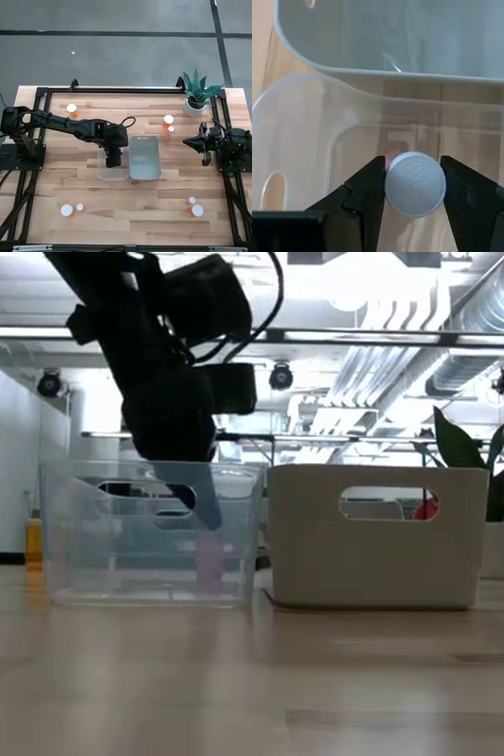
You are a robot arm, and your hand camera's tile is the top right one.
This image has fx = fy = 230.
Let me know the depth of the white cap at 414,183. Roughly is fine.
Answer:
The depth is 3 inches.
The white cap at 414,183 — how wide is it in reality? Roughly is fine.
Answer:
roughly 1 inch
